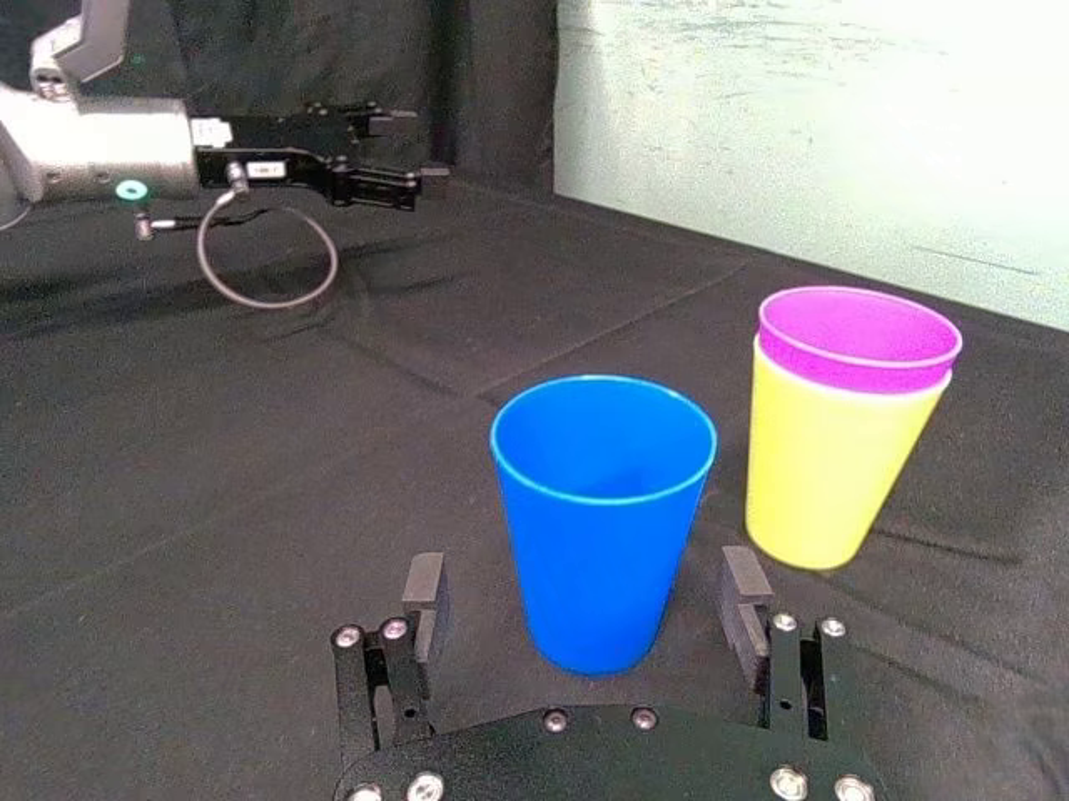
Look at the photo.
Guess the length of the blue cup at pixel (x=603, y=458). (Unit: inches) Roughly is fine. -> 4 in.
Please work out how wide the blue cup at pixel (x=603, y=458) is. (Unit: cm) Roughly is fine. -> 5 cm.
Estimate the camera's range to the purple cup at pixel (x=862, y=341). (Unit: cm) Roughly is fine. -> 25 cm.
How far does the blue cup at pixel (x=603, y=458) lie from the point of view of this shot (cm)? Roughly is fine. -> 23 cm.
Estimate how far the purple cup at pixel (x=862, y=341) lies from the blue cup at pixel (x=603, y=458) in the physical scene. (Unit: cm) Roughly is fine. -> 11 cm.
